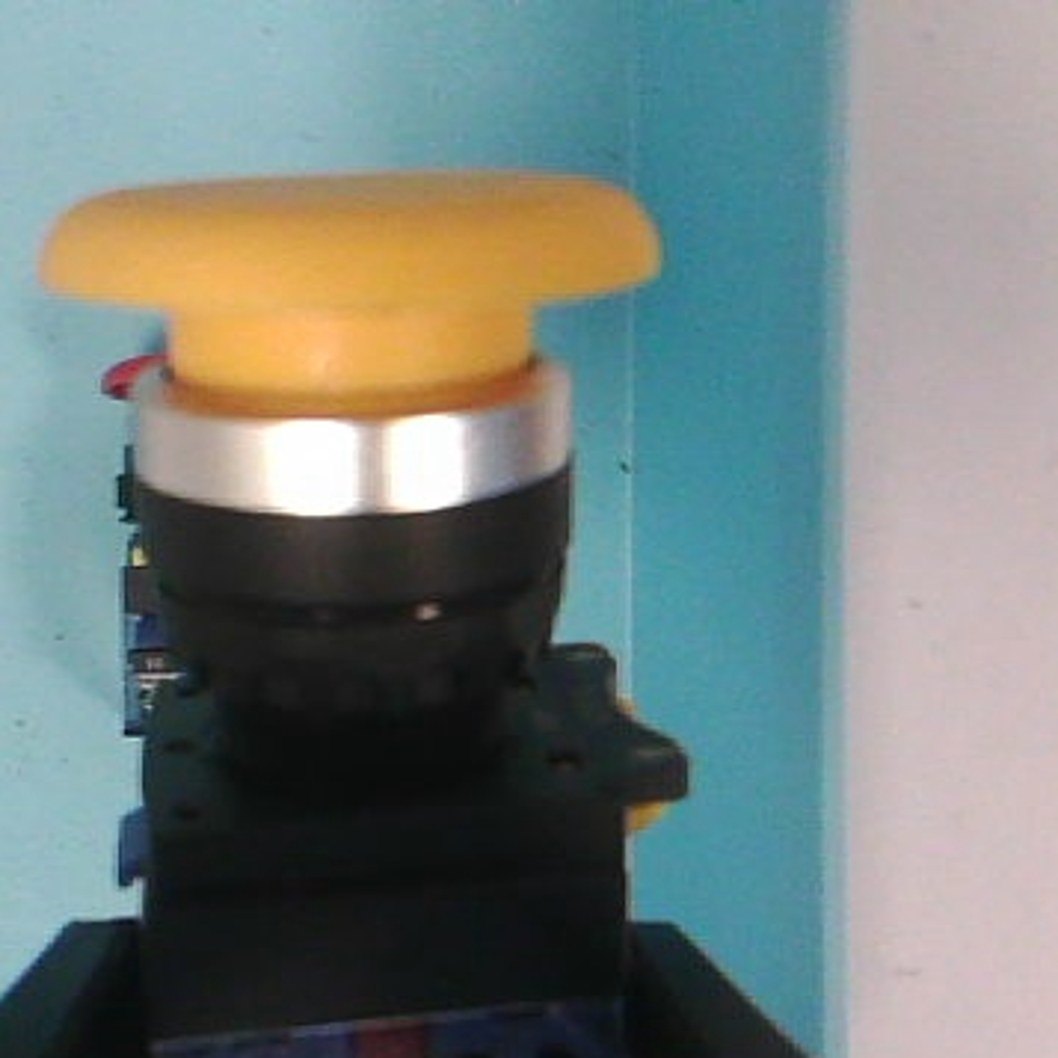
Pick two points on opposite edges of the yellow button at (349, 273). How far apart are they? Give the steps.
True size ≈ 1.5 cm
Edge pixels: (347, 177), (354, 408)
Apparent size = sqrt((354 - 347)^2 + (408 - 177)^2) = 231 px
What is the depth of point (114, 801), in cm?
32.0
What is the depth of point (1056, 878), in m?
0.339
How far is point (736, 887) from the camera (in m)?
0.266
